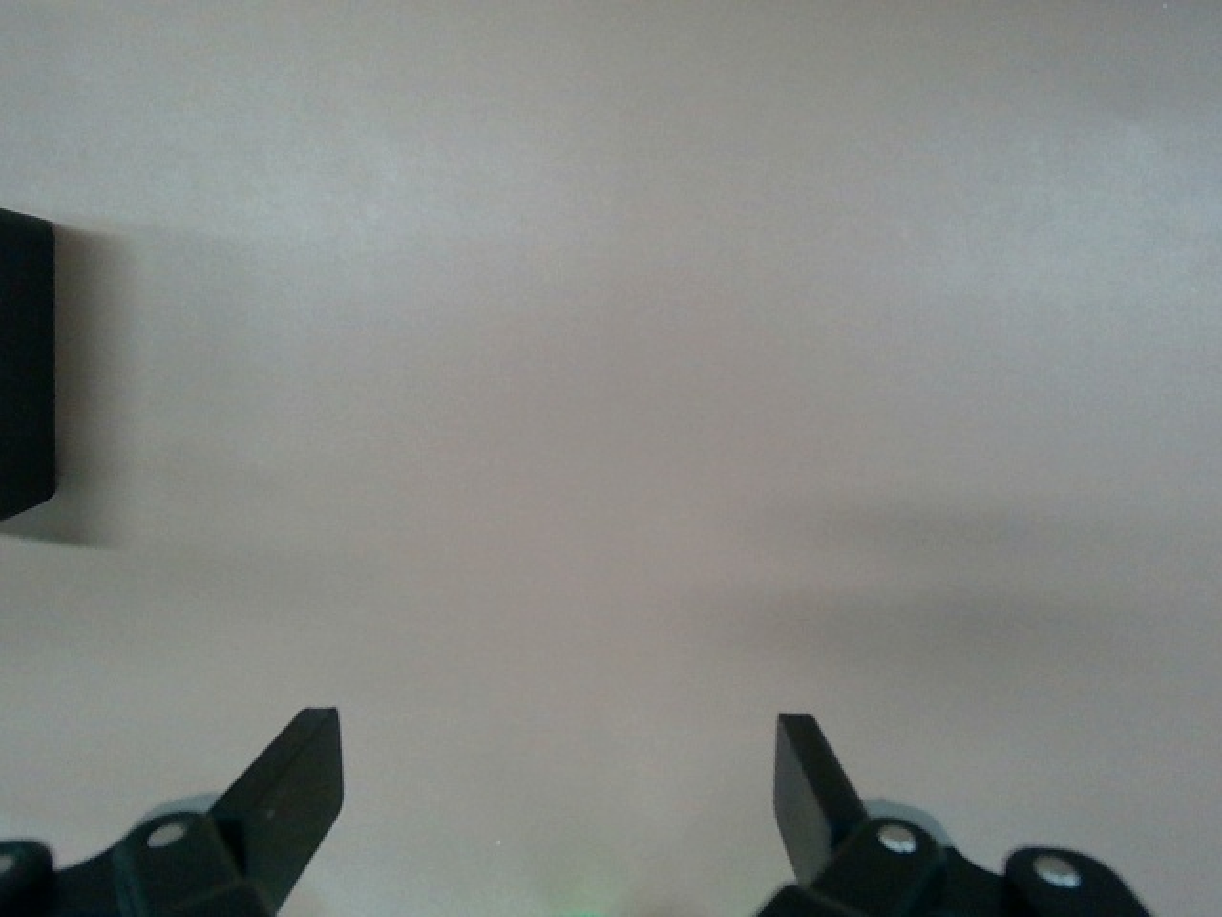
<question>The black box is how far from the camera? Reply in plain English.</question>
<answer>Roughly 543 millimeters from the viewpoint.</answer>
